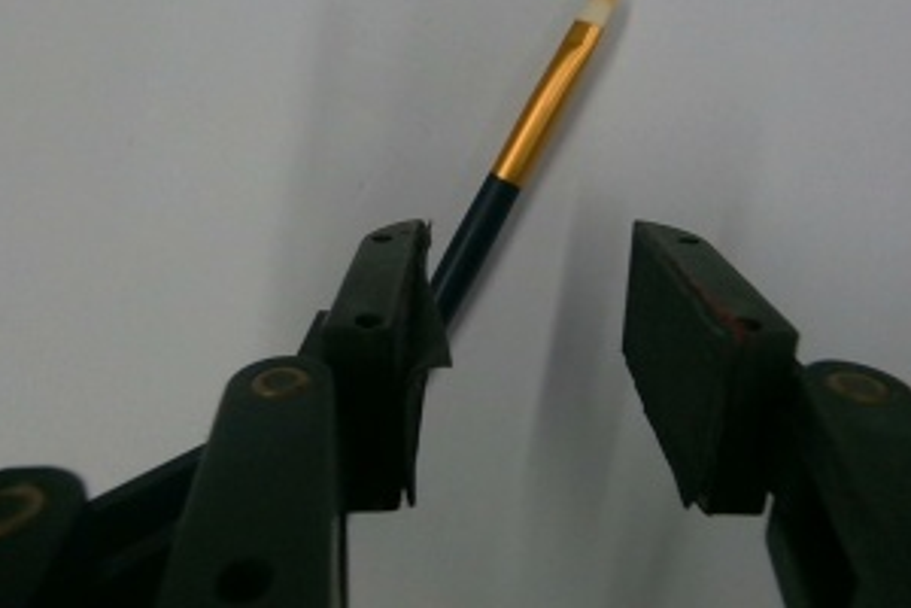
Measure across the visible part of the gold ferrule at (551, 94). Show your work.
Actual size: about 3.6 cm
Opposite edges: (505, 181), (589, 26)
Size in pixels = sqrt((589 - 505)^2 + (181 - 26)^2) = 176 px
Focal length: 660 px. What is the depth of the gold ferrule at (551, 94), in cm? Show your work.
Depth = focal length * actual size / size in pixels = 660 * 3.6 / 176 = 13.5 cm
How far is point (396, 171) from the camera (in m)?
0.149
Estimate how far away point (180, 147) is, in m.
0.164
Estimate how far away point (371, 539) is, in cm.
15.4
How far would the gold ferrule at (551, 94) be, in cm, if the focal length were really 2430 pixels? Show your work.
Depth = focal length * actual size / size in pixels = 2430 * 3.6 / 176 = 49.7 cm
